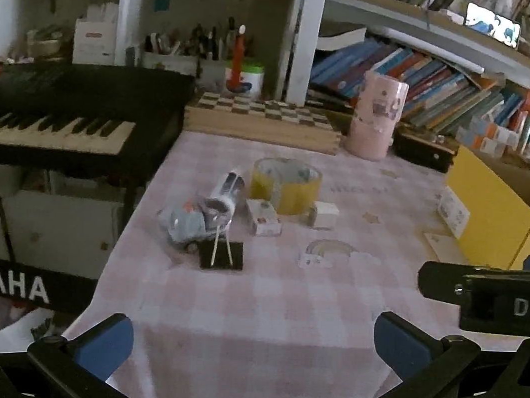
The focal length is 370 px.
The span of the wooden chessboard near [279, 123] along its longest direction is 29 centimeters.
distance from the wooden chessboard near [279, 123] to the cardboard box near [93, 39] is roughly 54 centimeters
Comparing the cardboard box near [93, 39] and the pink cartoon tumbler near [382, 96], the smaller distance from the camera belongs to the pink cartoon tumbler.
